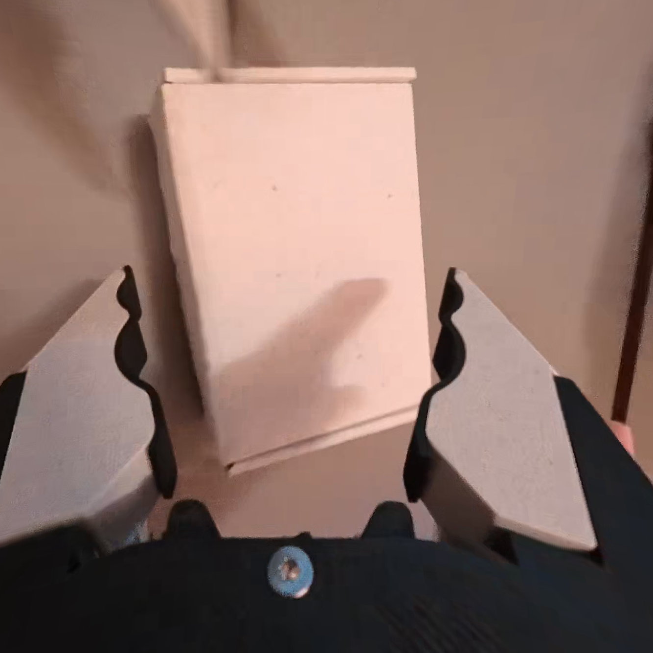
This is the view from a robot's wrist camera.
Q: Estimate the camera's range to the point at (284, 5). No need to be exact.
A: 18cm
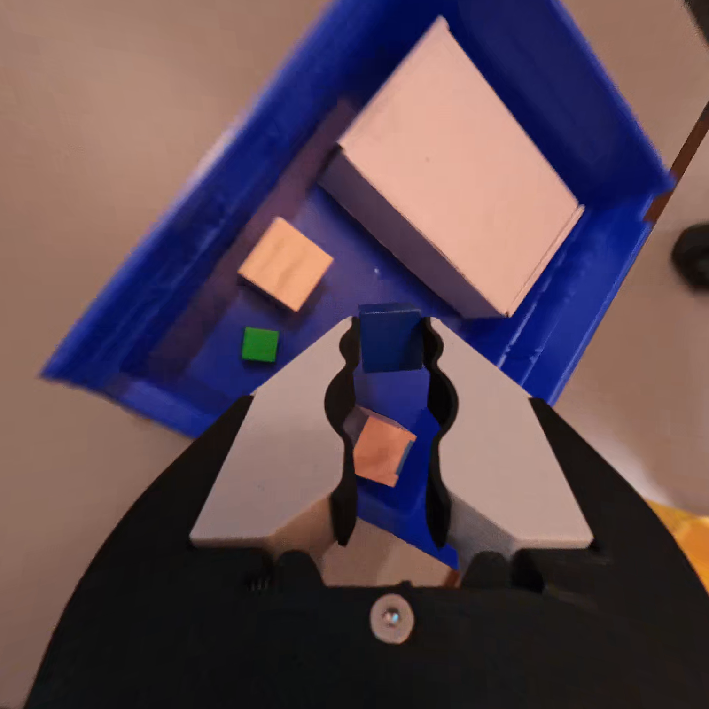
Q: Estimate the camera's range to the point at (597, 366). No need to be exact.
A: 36cm
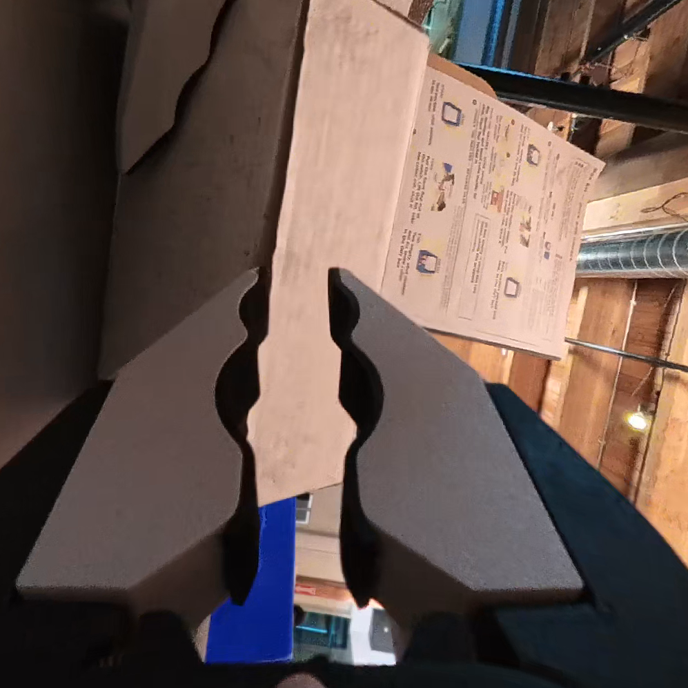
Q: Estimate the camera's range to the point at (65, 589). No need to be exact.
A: 6cm
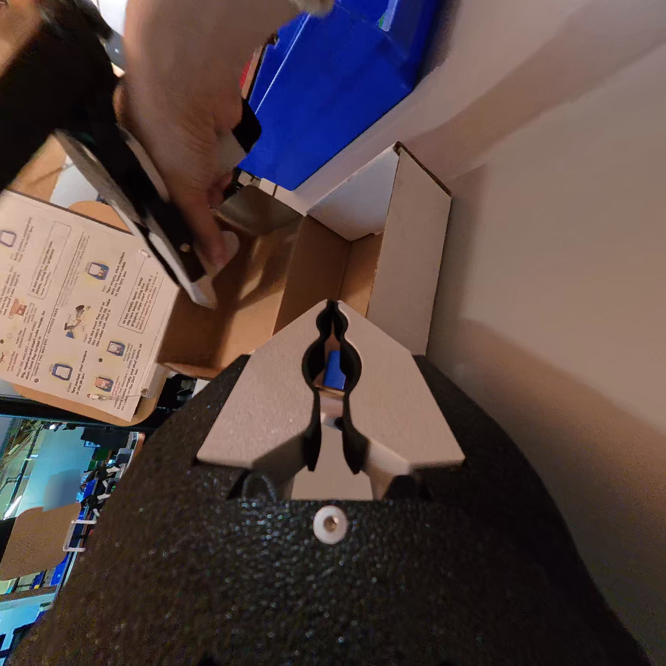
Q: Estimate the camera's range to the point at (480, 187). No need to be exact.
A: 17cm
